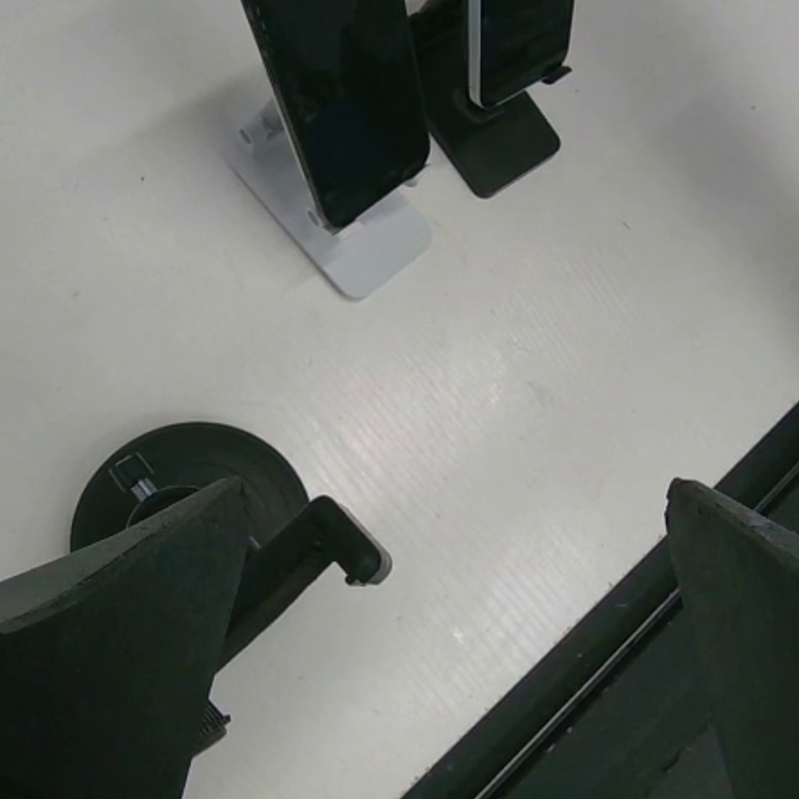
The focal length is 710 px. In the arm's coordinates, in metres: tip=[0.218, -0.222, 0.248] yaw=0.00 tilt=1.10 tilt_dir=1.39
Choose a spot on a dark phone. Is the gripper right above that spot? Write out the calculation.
Dark phone: pixel (330, 29)
Where the gripper would land: (314, 526)
Offset right in the picture: about -0.017 m (measured parallel to the ground, though from here the point appears right of the landing spot)
Offset up in the picture: about 0.195 m
Picture right, in the arm's axes = (cos(yaw), sin(yaw)) = (cos(0.00), sin(0.00)) = (1.000, 0.000)
Picture up, in the arm's axes = (-sin(yaw), cos(yaw)) = (0.000, 1.000)
Move = offset right * picture right + offset up * picture up = -0.017 * (1.000, 0.000) + 0.195 * (0.000, 1.000) = (-0.017, 0.195) m
Goal = tip + move = (0.218, -0.222) + (-0.017, 0.195) = (0.201, -0.027) m
Length of the move = sqrt((-0.017)^2 + 0.195^2) = 0.196 m
Lined up (within 0.02 m)? 0.196 >= 0.02, so no
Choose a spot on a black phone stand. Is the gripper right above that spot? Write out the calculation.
Black phone stand: pixel (493, 146)
Where the gripper would land: (314, 526)
Offset right in the picture: about 0.099 m
Offset up in the picture: about 0.231 m
Picture right, in the arm's axes = (cos(yaw), sin(yaw)) = (cos(0.00), sin(0.00)) = (1.000, 0.000)
Picture up, in the arm's axes = (-sin(yaw), cos(yaw)) = (0.000, 1.000)
Move = offset right * picture right + offset up * picture up = 0.099 * (1.000, 0.000) + 0.231 * (0.000, 1.000) = (0.099, 0.231) m
Goal = tip + move = (0.218, -0.222) + (0.099, 0.231) = (0.317, 0.009) m
Length of the move = sqrt(0.099^2 + 0.231^2) = 0.251 m
Lined up (within 0.02 m)? 0.251 >= 0.02, so no
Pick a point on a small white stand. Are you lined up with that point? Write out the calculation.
Small white stand: pixel (359, 258)
Where the gripper would land: (314, 526)
Offset right in the picture: about 0.018 m
Offset up in the picture: about 0.149 m
Picture right, in the arm's axes = (cos(yaw), sin(yaw)) = (cos(0.00), sin(0.00)) = (1.000, 0.000)
Picture up, in the arm's axes = (-sin(yaw), cos(yaw)) = (0.000, 1.000)
Move = offset right * picture right + offset up * picture up = 0.018 * (1.000, 0.000) + 0.149 * (0.000, 1.000) = (0.018, 0.149) m
Goal = tip + move = (0.218, -0.222) + (0.018, 0.149) = (0.236, -0.073) m
Length of the move = sqrt(0.018^2 + 0.149^2) = 0.150 m
Lined up (within 0.02 m)? 0.150 >= 0.02, so no
